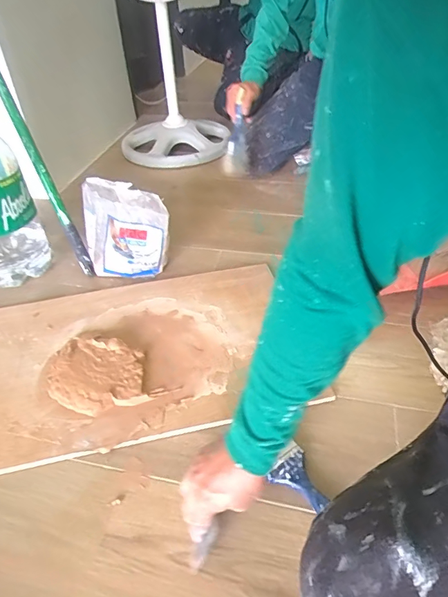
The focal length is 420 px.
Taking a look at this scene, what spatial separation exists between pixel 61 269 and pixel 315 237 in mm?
906

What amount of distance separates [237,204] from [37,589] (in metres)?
1.018

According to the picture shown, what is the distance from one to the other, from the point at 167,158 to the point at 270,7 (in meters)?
0.558

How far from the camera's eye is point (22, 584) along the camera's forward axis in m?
0.524

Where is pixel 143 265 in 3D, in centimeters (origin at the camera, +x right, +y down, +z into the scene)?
(-18.8, -7.7, 98.1)

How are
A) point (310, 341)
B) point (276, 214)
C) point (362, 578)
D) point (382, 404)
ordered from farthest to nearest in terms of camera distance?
point (276, 214) > point (382, 404) > point (310, 341) > point (362, 578)

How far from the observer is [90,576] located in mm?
534

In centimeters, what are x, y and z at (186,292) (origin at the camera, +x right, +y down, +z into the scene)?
(-8.5, -1.3, 94.7)

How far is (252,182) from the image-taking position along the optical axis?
1353 mm

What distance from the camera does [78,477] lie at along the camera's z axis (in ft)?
2.084

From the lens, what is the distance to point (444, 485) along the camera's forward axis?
0.285 meters

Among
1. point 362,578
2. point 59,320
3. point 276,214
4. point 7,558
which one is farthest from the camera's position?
point 276,214

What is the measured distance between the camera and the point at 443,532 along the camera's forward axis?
10.04 inches

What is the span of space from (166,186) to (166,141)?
0.244 meters

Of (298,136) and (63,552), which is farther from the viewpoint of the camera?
(298,136)

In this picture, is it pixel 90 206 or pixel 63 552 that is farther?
pixel 90 206

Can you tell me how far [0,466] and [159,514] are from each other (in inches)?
10.36

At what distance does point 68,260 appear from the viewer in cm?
110.0

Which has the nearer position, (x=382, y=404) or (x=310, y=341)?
(x=310, y=341)

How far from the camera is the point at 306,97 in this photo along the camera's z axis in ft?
4.143

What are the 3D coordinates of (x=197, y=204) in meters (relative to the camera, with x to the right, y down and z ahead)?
(-0.080, -0.283, 1.265)

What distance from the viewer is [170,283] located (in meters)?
0.974

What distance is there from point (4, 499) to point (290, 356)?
493 mm
